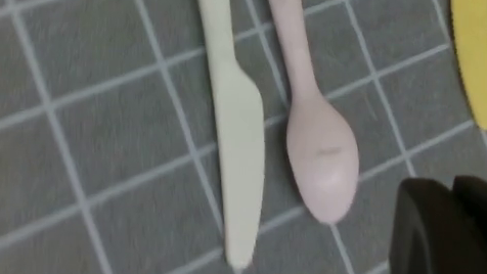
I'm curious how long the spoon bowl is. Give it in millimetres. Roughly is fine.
About 53 millimeters.

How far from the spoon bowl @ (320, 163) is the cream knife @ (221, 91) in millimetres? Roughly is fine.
About 53 millimeters.

